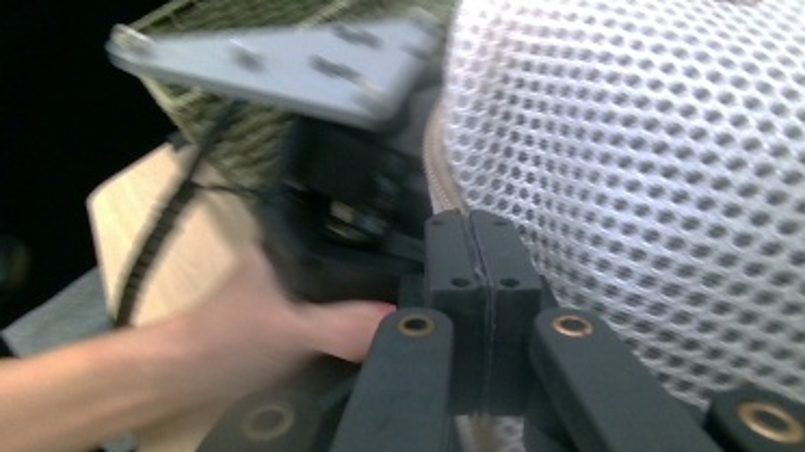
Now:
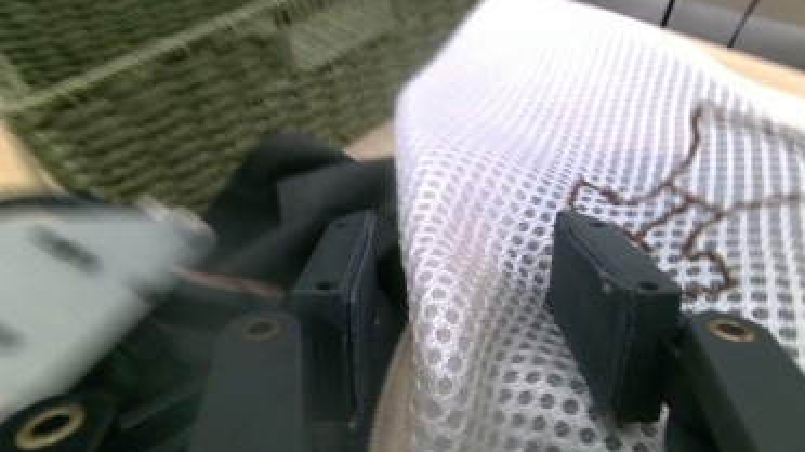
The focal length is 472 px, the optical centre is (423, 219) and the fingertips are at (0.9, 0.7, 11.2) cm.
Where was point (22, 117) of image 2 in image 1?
[185, 110]
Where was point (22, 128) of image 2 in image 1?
[185, 119]
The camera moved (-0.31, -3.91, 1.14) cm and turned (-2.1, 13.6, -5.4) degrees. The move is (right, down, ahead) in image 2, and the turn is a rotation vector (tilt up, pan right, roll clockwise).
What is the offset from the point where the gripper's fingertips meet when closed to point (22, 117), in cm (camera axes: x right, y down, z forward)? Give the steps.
Match in image 1: (185, 110)
Lens distortion: small
With the camera's turn undone = (185, 110) rotated by (2.1, -13.6, 5.4) degrees = (33, 39)
Shift in y = 39 - 117 = -78 px
Pixels from centre = 39 - 219 = -180 px
Depth = (focal length × move down - pixels from centre × move ahead) / shift = (472 × (-3.91) - (-180) × 1.14) / (-78) = (-1845.52 - (-205.2)) / (-78) = -1640.32 / (-78) = 21.0 cm
Right of the camera ≈ -18.0 cm
Down from the camera ≈ -4.6 cm
From the fingertips = (right, down, depth) - fingertips = (-18.0, -4.6, 21.0) - (0.9, 0.7, 11.2) = (-18.9, -5.3, 9.8) cm
Would the fingertips close on that exact spot? no
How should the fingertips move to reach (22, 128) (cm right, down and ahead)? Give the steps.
Match in image 1: (185, 119)
Lens distortion: small
With the camera's turn undone = (185, 119) rotated by (2.1, -13.6, 5.4) degrees = (33, 50)
Shift in y = 50 - 128 = -78 px
Pixels from centre = 50 - 219 = -169 px
Depth = (focal length × move down - pixels from centre × move ahead) / shift = (472 × (-3.91) - (-169) × 1.14) / (-78) = (-1845.52 - (-192.66)) / (-78) = -1652.86 / (-78) = 21.2 cm
Right of the camera ≈ -18.2 cm
Down from the camera ≈ -4.2 cm
From the fingertips = (right, down, depth) - fingertips = (-18.2, -4.2, 21.2) - (0.9, 0.7, 11.2) = (-19.1, -4.9, 10.0) cm
Would the fingertips close on that exact spot? no
